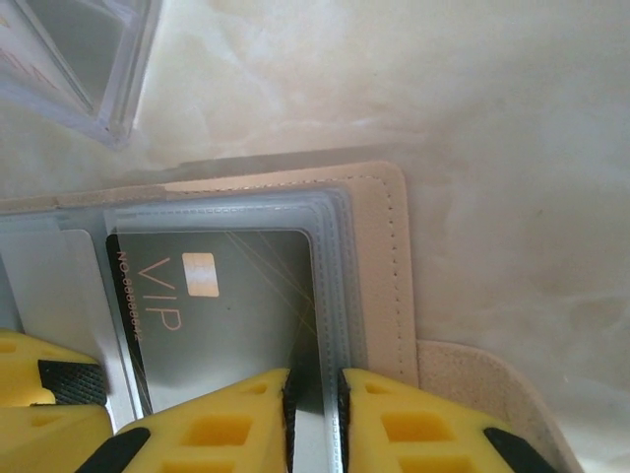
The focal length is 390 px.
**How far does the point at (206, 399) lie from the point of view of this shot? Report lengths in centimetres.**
7.4 cm

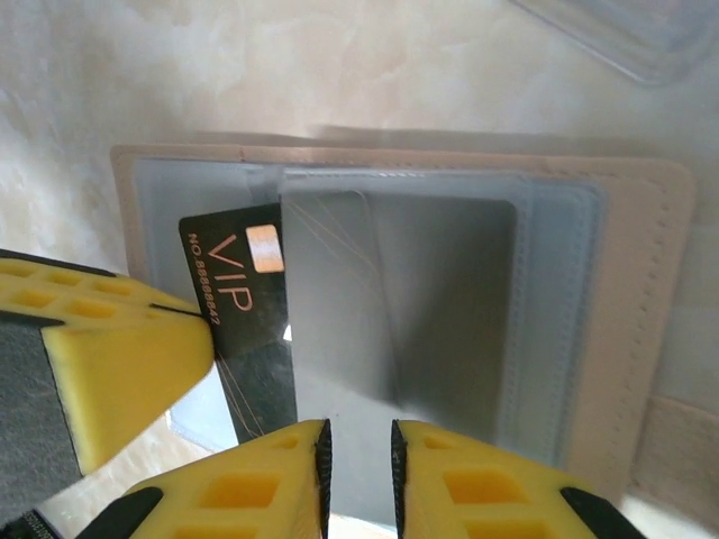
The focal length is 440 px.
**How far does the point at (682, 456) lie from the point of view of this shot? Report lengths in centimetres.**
8.0 cm

